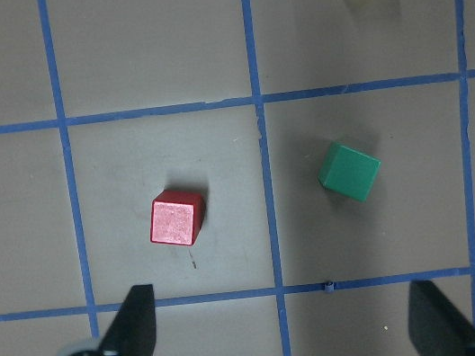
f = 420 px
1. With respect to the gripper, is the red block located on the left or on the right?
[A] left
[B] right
A
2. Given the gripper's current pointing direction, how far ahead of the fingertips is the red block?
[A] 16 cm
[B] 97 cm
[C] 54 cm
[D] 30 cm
D
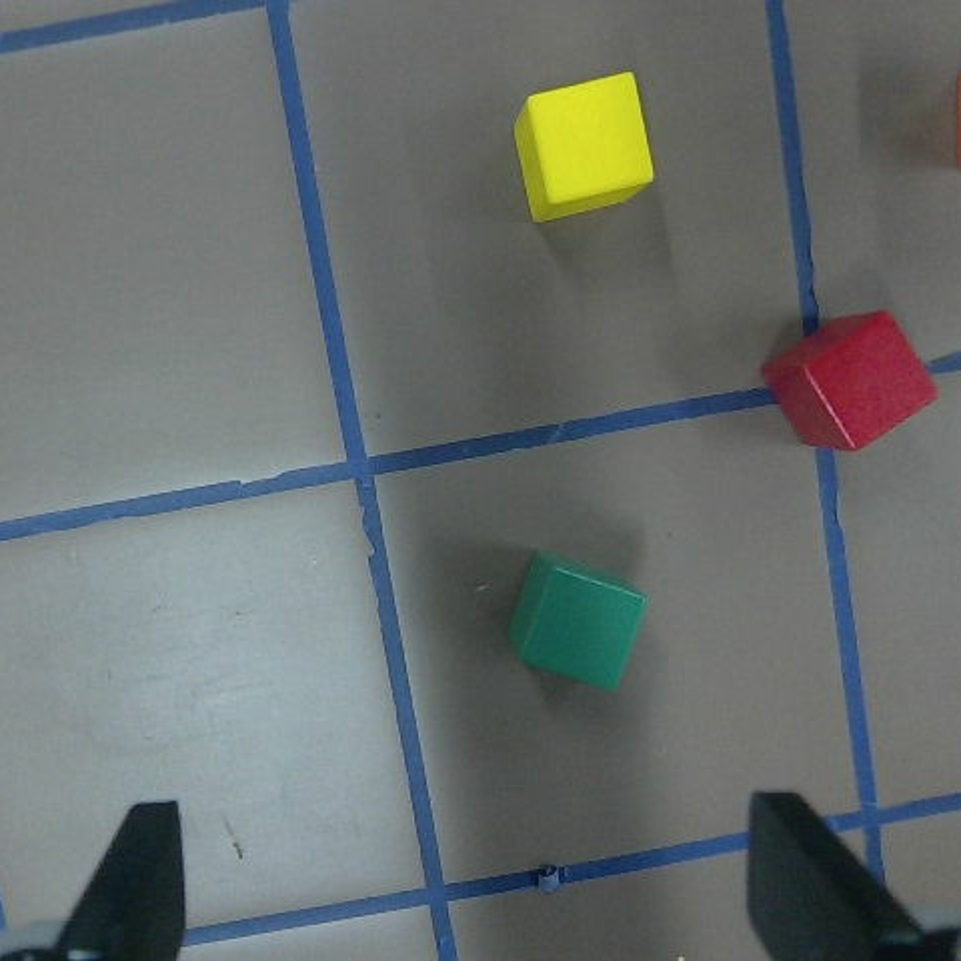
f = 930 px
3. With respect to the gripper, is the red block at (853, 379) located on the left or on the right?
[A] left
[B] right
B
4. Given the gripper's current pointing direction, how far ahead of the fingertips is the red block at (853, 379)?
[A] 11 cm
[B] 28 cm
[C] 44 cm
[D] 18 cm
B
